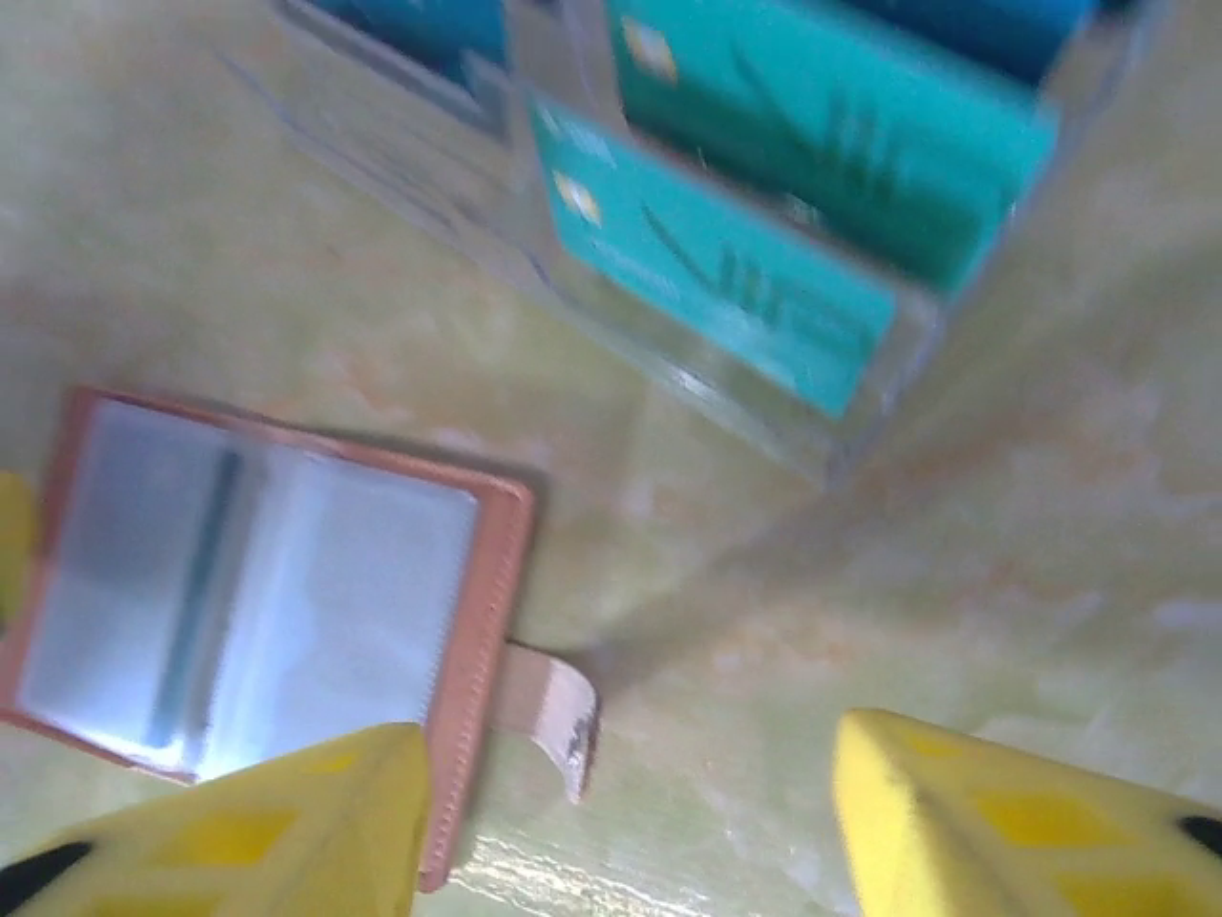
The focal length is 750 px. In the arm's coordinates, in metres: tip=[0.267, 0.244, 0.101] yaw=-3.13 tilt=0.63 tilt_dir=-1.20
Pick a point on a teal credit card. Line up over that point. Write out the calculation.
Teal credit card: pixel (707, 258)
Going straight down, the gripper lands at: (724, 662)
Offset right in the picture ≈ 0.006 m, ignoring height (the point only appears left of the landing spot because of the viewpoint)
Offset up in the picture ≈ 0.087 m
Picture right, in the arm's axes = (cos(yaw), sin(yaw)) = (cos(-3.13), sin(-3.13)) = (-1.000, -0.012)
Picture up, in the arm's axes = (-sin(yaw), cos(yaw)) = (0.012, -1.000)
Move = offset right · picture right + offset up · picture up = 0.006 · (-1.000, -0.012) + 0.087 · (0.012, -1.000) = (-0.005, -0.087) m
New position = tip + move = (0.267, 0.244) + (-0.005, -0.087) = (0.262, 0.157) m
Distance to move = √((-0.005)² + (-0.087)²) = 0.087 m
Already lined up (within 0.02 m)? 0.087 ≥ 0.02, so no
